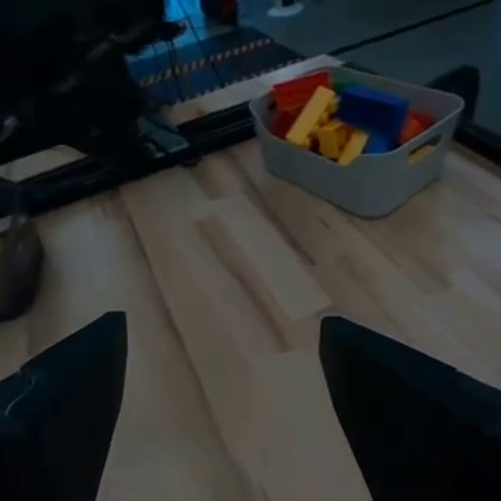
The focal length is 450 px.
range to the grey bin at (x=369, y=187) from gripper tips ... 15 inches.
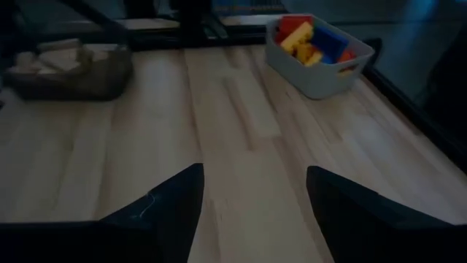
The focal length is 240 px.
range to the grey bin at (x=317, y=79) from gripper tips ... 14 inches.
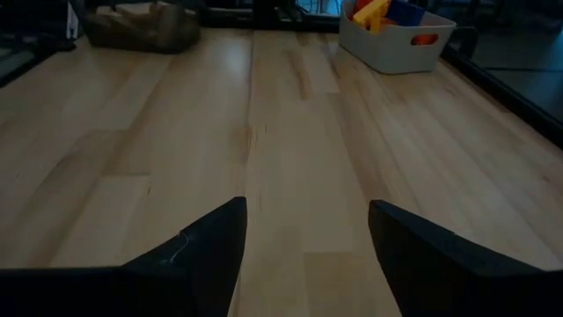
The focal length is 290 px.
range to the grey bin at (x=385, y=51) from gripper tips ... 18 inches.
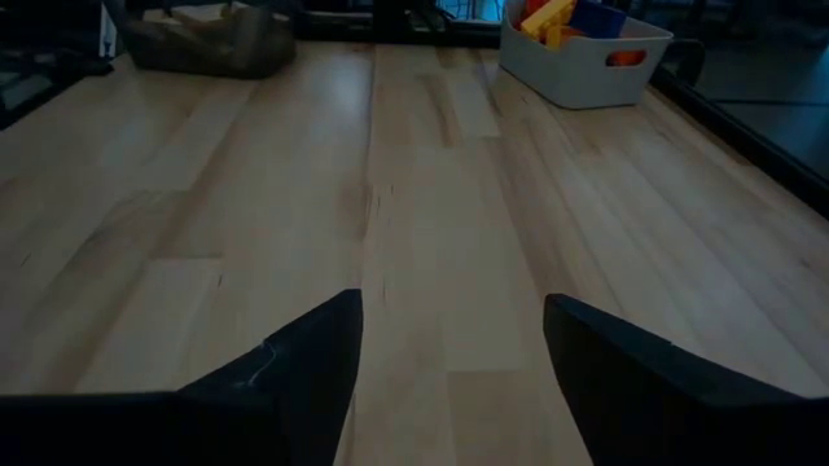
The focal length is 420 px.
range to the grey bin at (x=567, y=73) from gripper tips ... 18 inches.
